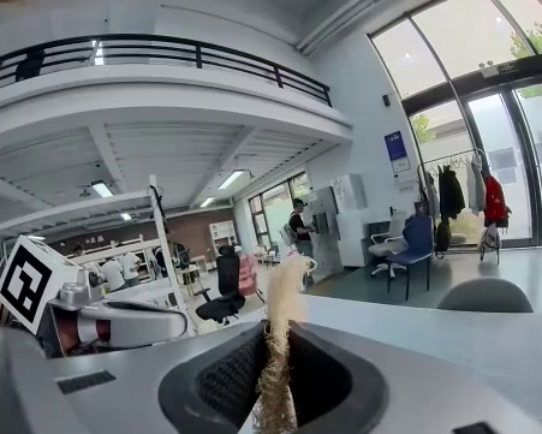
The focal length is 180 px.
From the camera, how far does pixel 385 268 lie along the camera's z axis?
2.309 metres

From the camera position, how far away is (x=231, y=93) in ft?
6.258

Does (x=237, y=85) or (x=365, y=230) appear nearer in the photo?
(x=237, y=85)

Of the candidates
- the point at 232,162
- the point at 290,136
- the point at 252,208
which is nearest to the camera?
the point at 290,136

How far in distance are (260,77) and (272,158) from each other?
5.969 feet

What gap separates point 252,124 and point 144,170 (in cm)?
233.9

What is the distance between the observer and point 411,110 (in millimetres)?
2401

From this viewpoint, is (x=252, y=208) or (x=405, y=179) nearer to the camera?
(x=405, y=179)

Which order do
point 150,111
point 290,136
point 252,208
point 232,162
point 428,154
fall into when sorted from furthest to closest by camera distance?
point 252,208 → point 232,162 → point 290,136 → point 428,154 → point 150,111

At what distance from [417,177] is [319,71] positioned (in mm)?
3196

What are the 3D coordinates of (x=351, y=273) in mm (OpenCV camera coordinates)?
(1338, 927, 2750)

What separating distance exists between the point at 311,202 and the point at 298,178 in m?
1.196

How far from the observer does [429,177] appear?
2.155 meters

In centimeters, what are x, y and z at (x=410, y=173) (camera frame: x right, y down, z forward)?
(223.8, -74.2, 246.5)

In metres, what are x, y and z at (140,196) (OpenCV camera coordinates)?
(-1.125, -0.192, 1.379)

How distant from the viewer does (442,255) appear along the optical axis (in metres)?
2.031

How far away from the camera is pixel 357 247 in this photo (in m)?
2.896

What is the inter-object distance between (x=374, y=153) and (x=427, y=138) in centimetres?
94.9

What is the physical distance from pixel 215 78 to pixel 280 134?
161.7 cm

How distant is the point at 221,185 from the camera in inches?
165.38

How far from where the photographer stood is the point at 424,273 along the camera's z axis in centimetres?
186.7

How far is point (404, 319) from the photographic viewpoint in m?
0.392

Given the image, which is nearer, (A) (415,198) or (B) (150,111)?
(B) (150,111)
